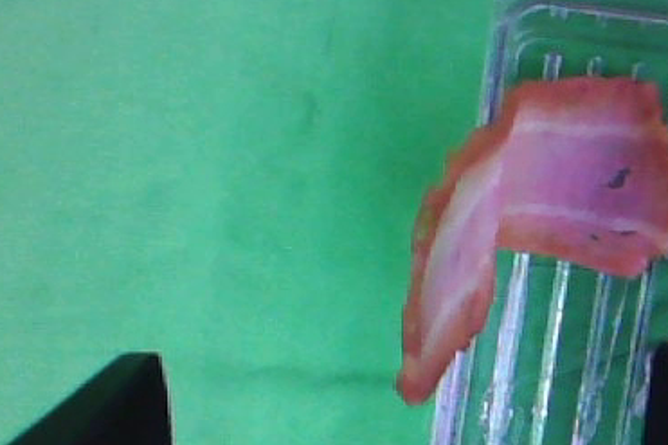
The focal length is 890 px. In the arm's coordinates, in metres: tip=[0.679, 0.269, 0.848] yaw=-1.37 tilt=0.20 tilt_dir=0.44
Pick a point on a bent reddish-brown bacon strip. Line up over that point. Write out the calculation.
Bent reddish-brown bacon strip: pixel (573, 181)
Spot straight below the gripper: (406, 361)
Offset right in the image ≈ 0.040 m
Offset up in the image ≈ 0.013 m
Image right, in the arm's axes = (cos(yaw), sin(yaw)) = (cos(-1.37), sin(-1.37)) = (0.199, -0.980)
Image up, in the arm's axes = (-sin(yaw), cos(yaw)) = (0.980, 0.199)
Move = offset right · image right + offset up · image up = 0.040 · (0.199, -0.980) + 0.013 · (0.980, 0.199) = (0.021, -0.037) m
Target = tip + move = (0.679, 0.269) + (0.021, -0.037) = (0.700, 0.232) m
Distance to move = √(0.021² + (-0.037)²) = 0.043 m
Lined up before the move (within 0.02 m)? 0.043 ≥ 0.02, so no
